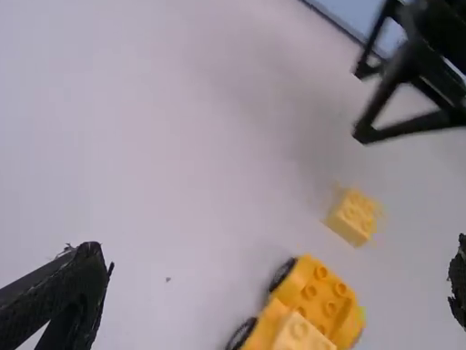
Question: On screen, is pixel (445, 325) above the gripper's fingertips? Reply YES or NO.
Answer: NO

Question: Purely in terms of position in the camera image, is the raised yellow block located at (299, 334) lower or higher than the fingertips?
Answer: lower

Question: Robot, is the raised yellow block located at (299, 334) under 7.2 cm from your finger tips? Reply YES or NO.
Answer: NO

